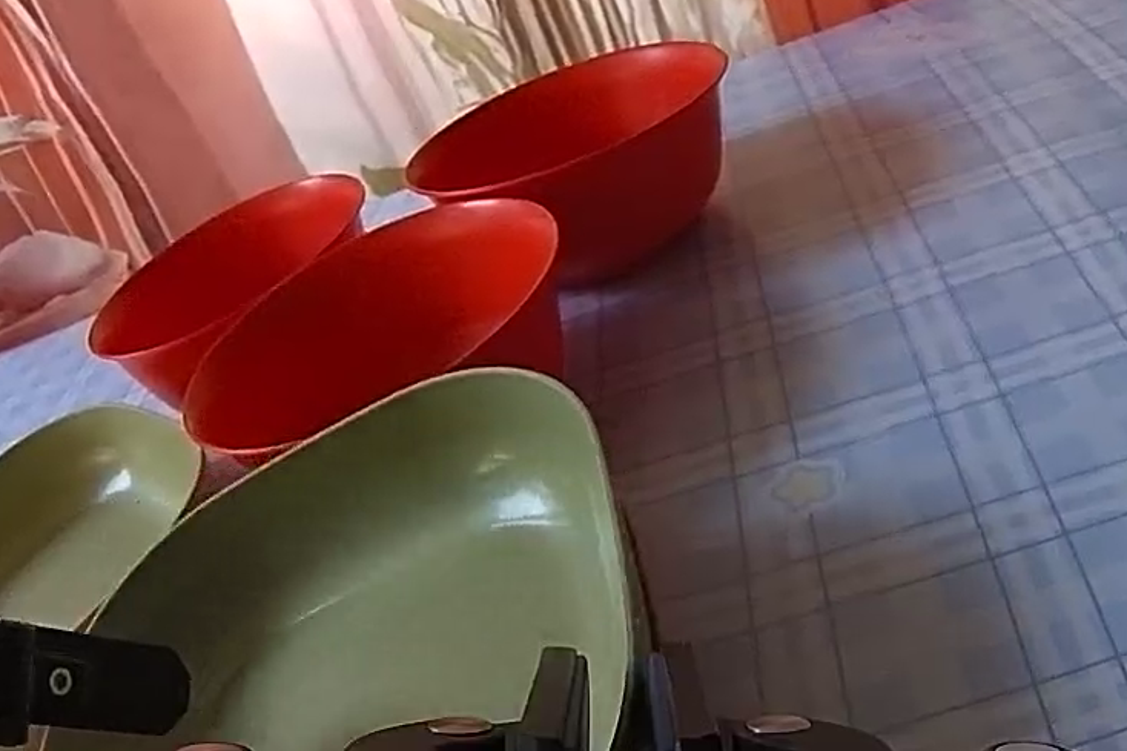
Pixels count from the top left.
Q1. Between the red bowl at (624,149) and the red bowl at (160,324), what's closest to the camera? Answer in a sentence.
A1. Pretty sure it's the red bowl at (624,149).

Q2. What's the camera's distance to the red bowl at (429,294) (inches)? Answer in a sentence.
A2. It's roughly 14.0 inches from the lens.

